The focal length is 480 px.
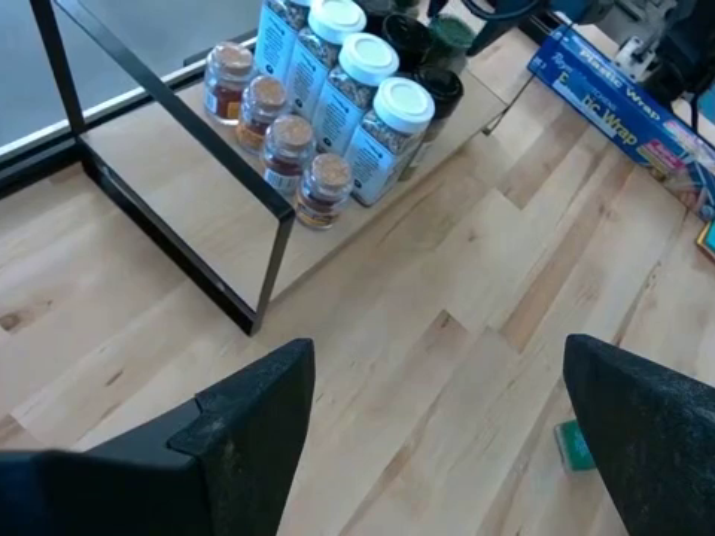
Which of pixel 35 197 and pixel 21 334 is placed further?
pixel 35 197

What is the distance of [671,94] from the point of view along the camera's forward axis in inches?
26.42

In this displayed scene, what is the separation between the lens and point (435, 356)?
44.0cm

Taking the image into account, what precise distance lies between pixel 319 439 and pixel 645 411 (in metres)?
0.332

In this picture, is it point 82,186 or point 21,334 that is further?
point 82,186

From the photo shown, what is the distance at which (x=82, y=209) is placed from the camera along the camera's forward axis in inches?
16.14

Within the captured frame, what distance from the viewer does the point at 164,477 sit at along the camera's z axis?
52 millimetres

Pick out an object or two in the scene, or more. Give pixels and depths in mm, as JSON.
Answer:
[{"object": "shelf", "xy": [358, 224], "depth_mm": 427}]

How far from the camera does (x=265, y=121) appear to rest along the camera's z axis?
1.284 ft

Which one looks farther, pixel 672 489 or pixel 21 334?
pixel 21 334

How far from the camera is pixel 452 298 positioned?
474 mm

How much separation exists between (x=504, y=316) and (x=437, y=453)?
15.9cm

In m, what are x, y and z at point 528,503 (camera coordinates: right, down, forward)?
(0.146, 0.201, 0.398)

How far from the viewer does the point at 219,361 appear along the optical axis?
38.4cm

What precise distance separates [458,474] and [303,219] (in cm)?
24.7

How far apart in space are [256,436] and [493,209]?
0.514 metres

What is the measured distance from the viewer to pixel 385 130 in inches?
14.33

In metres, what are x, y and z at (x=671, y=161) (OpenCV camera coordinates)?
(0.444, -0.151, 0.650)
